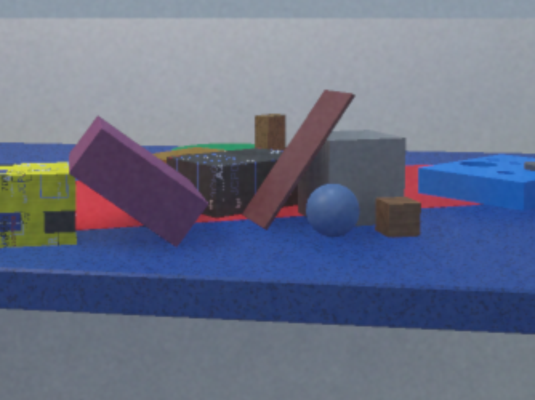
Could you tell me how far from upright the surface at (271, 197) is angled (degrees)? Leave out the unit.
35

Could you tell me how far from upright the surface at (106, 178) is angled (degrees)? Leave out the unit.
0

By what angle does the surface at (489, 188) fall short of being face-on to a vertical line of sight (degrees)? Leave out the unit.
90

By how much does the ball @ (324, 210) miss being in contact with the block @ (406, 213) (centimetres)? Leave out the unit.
2

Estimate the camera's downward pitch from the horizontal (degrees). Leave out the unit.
11

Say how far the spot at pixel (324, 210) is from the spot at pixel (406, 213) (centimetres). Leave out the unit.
7

